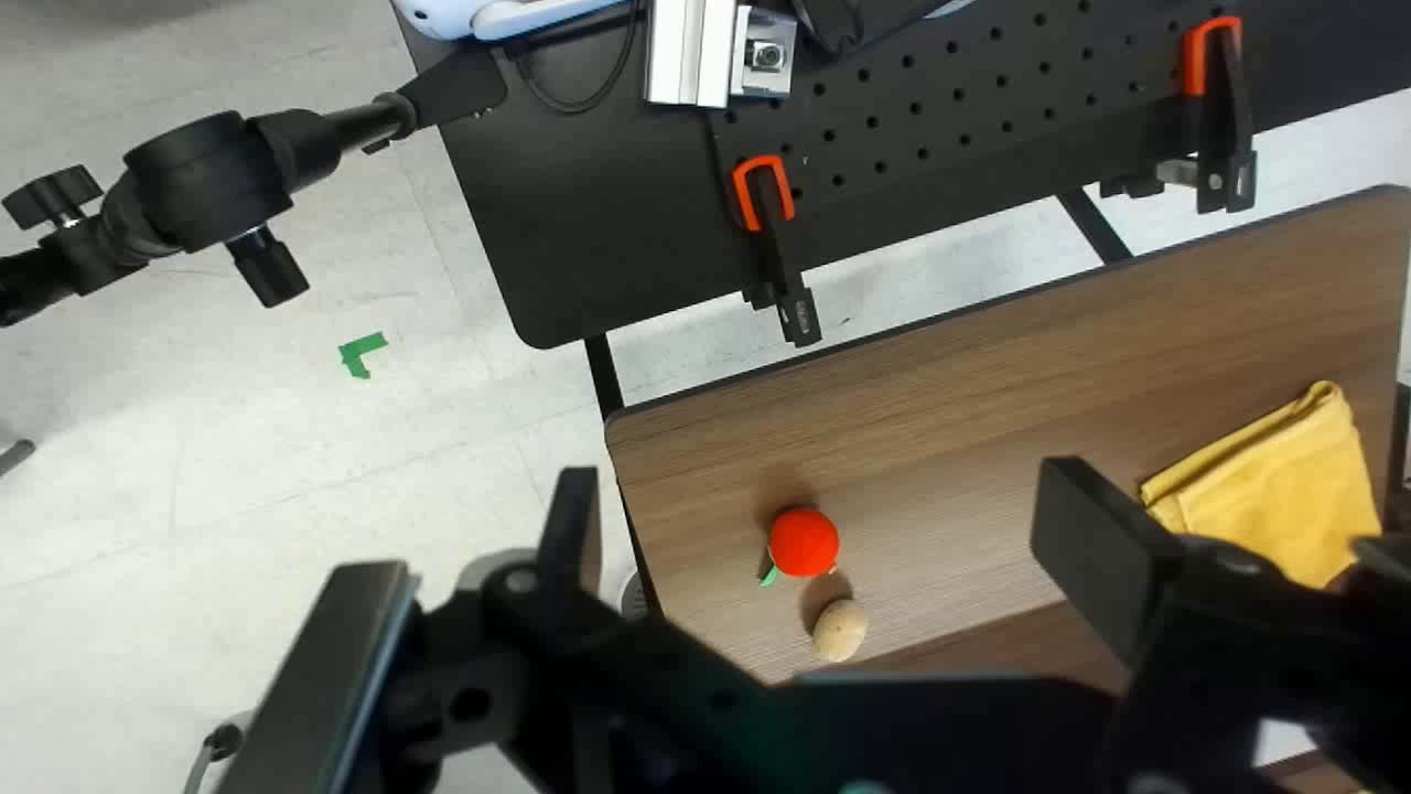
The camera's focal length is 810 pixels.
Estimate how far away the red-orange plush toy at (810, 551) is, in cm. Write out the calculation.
Real size ≈ 5.5 cm
Edge pixels: (769, 544), (837, 556)
Size in the image = √((837 - 769)² + (556 - 544)²) = 69 px
Distance = focal length × real size / size in the image = 810 × 5.5 / 69 = 64.6 cm
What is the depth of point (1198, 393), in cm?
67.5
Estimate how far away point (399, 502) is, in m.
1.39
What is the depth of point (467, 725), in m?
0.10
